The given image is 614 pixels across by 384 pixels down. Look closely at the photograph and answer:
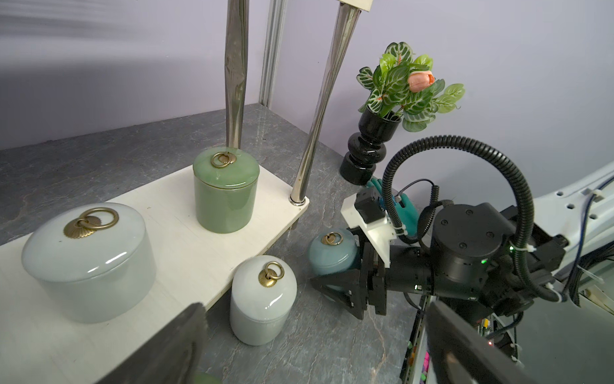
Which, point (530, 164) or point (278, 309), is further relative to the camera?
point (530, 164)

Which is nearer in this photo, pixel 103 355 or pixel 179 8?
pixel 103 355

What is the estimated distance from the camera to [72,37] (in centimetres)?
41.7

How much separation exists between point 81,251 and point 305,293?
0.27 m

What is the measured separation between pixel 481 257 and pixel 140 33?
27.92 inches

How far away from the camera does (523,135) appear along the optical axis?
49.0 cm

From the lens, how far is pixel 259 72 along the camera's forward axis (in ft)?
2.62

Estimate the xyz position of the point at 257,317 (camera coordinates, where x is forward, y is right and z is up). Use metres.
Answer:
(0.238, -0.052, -0.123)

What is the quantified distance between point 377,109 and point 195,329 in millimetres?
460

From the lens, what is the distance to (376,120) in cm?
50.3

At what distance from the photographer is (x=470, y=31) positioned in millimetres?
476

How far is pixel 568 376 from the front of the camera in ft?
1.20

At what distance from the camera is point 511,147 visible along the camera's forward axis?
0.51m

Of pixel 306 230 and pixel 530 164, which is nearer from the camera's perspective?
pixel 306 230

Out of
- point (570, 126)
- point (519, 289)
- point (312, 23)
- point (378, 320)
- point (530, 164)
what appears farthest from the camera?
point (312, 23)

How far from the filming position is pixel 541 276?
0.23 metres

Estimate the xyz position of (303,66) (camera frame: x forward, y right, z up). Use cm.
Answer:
(71.8, -1.0, 37.8)

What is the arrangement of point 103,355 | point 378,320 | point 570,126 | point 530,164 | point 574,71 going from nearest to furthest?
point 103,355, point 378,320, point 574,71, point 570,126, point 530,164

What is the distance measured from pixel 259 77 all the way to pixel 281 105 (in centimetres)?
12.1

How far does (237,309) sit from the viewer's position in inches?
9.58

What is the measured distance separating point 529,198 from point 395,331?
0.854 feet

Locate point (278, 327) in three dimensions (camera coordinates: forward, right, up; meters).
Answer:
(0.271, -0.034, -0.152)

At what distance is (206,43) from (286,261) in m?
0.59
